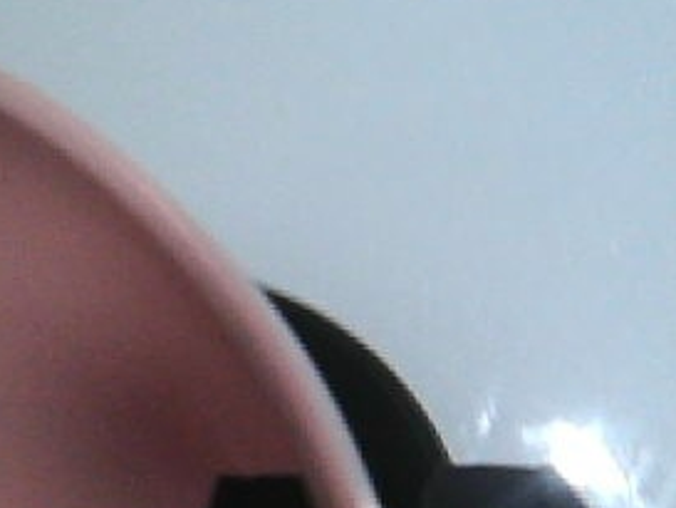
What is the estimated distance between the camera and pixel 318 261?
0.42 meters

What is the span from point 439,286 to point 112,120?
0.470ft

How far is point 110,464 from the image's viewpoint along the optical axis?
0.15 meters

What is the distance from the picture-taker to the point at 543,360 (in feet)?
1.28

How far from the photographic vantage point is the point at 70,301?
0.15 meters

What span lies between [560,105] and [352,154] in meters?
0.08

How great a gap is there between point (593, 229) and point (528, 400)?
7.4 cm

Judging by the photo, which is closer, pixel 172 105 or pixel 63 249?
pixel 63 249

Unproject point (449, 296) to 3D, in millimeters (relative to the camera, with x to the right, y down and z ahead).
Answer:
(37, 14, 407)

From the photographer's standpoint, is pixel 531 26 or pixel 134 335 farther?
pixel 531 26

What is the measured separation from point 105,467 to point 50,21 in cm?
37.1

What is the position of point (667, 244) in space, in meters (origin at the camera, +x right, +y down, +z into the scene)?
(0.114, -0.003, 0.419)

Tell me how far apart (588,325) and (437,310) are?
1.95 inches

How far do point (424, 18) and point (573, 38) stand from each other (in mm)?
60

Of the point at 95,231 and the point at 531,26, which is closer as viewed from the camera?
the point at 95,231

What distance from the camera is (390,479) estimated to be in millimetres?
277

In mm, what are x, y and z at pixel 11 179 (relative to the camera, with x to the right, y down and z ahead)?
(-37, -8, 139)

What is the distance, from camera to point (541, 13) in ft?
1.62

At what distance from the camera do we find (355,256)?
41.8 centimetres

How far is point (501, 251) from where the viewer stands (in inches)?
16.49

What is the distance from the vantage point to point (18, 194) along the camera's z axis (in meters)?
0.14
